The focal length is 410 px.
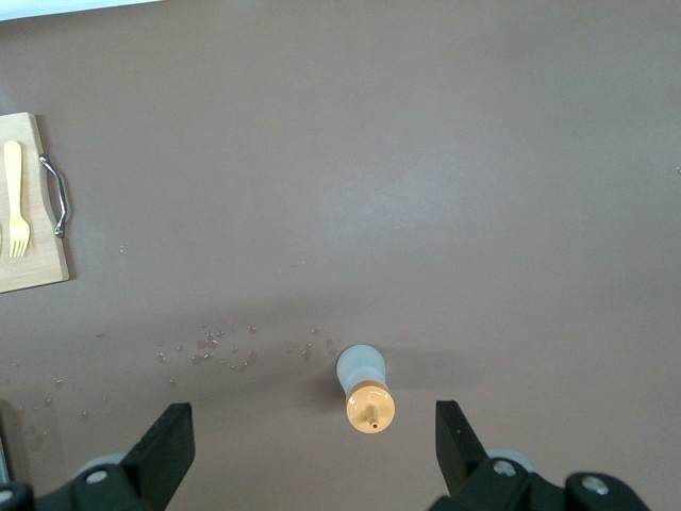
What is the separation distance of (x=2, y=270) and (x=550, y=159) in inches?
31.51

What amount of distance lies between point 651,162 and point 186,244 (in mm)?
696

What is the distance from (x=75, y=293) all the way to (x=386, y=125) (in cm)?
51.4

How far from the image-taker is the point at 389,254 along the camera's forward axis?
602 millimetres

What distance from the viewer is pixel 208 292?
0.597 meters

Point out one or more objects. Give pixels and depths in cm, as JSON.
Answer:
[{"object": "bottle", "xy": [366, 389], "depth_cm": 45.3}]

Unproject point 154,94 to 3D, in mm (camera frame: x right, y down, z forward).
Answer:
(-270, -234, 587)

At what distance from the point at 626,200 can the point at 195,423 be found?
0.718 meters

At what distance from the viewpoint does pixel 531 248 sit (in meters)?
0.607

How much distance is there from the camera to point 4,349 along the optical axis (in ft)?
1.943

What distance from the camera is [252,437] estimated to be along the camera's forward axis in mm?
605

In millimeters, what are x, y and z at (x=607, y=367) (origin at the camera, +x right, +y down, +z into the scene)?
(398, 167, 615)

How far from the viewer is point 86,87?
0.584 metres

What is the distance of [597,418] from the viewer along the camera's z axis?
2.023ft

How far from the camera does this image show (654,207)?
609 millimetres
